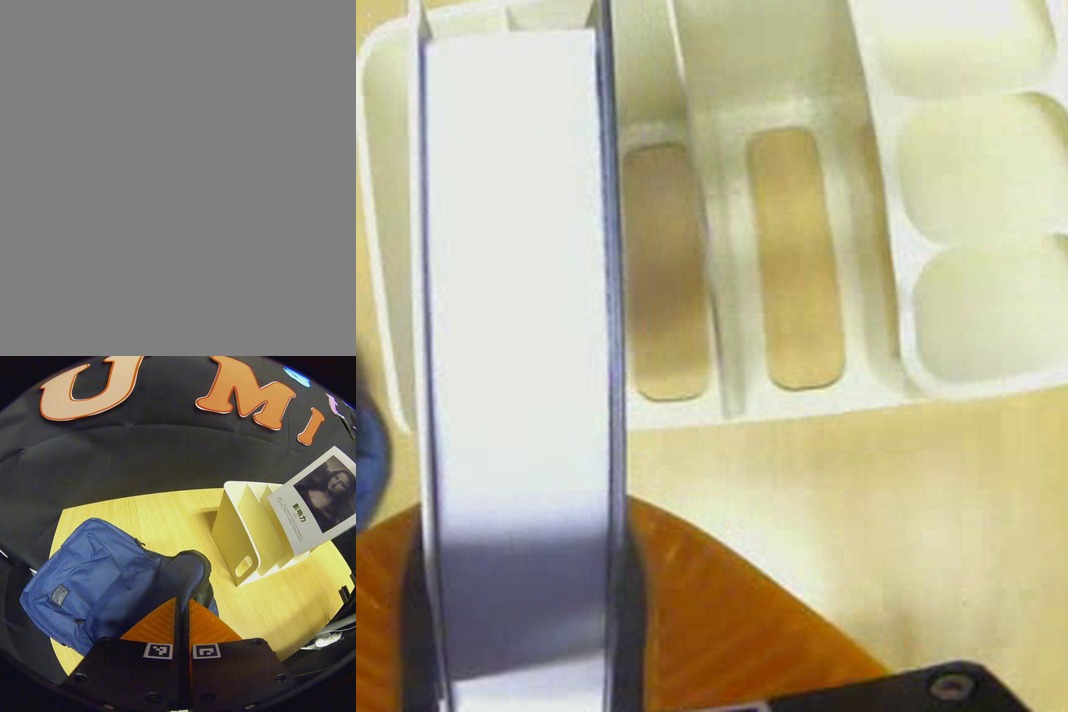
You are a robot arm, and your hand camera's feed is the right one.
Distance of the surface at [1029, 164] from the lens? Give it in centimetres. That's 33 cm.
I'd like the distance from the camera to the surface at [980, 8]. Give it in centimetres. The depth is 32 cm.
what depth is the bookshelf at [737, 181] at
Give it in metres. It's about 0.49 m away.
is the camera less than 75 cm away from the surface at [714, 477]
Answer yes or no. yes
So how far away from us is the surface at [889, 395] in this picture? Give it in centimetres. Close to 48 cm.
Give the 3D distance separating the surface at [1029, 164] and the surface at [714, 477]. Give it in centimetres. Approximately 28 cm.
